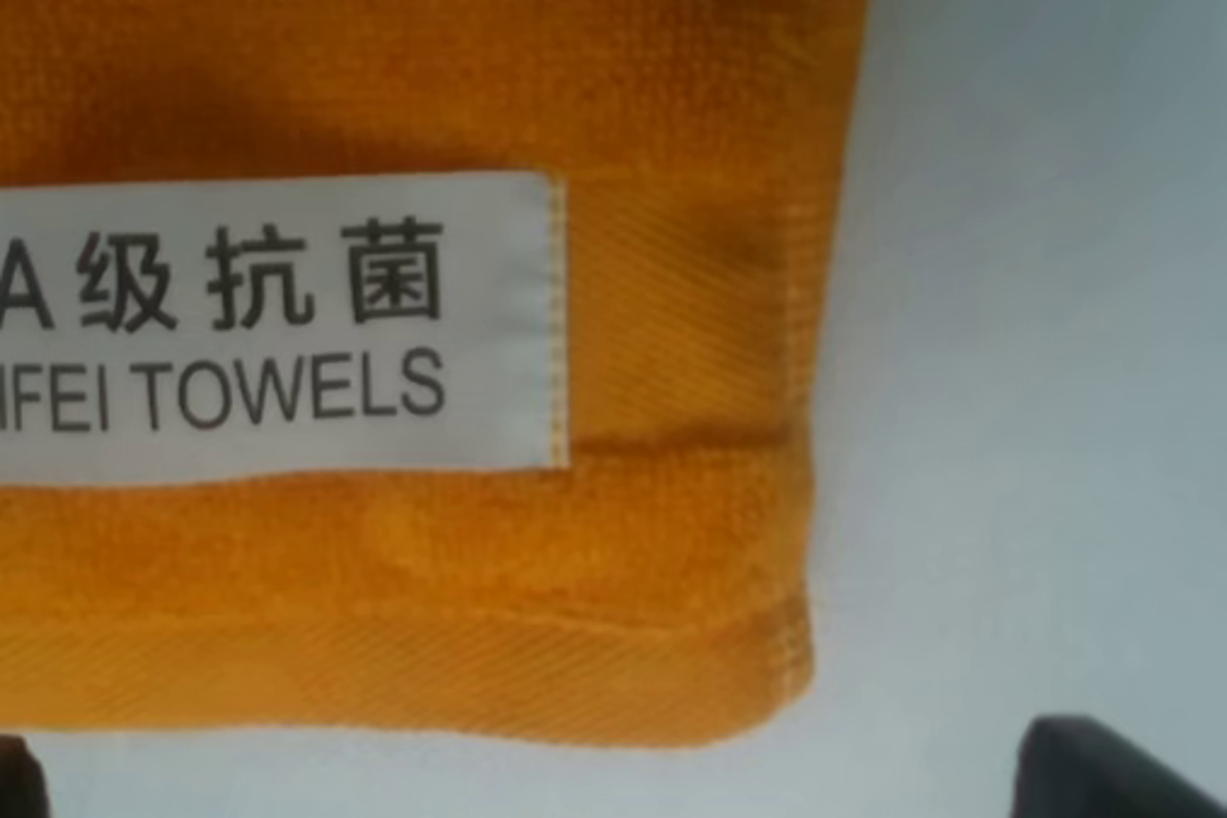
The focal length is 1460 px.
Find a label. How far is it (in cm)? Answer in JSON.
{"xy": [189, 327], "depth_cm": 14.8}
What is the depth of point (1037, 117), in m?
0.154
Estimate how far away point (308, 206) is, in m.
0.146
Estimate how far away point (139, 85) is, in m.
0.148
